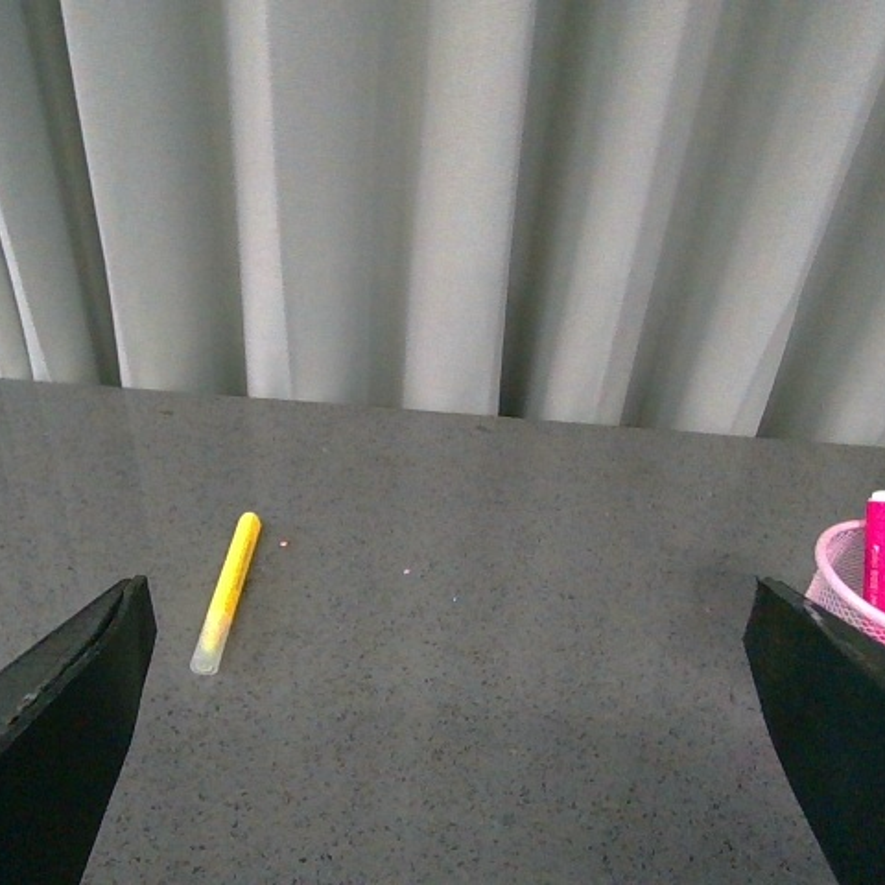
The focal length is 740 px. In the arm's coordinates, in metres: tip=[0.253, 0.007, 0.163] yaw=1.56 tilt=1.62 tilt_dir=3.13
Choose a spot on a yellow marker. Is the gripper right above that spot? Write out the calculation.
Yellow marker: pixel (205, 659)
Going straight down, the gripper lands: below the picture
Offset right in the picture ≈ -0.098 m
Offset up in the picture ≈ 0.231 m
Picture right, in the arm's axes = (cos(yaw), sin(yaw)) = (cos(1.56), sin(1.56)) = (0.011, 1.000)
Picture up, in the arm's axes = (-sin(yaw), cos(yaw)) = (-1.000, 0.011)
Move = offset right · picture right + offset up · picture up = -0.098 · (0.011, 1.000) + 0.231 · (-1.000, 0.011) = (-0.232, -0.095) m
New position = tip + move = (0.253, 0.007) + (-0.232, -0.095) = (0.021, -0.088) m
Distance to move = √((-0.232)² + (-0.095)²) = 0.251 m
Lined up (within 0.02 m)? 0.251 ≥ 0.02, so no
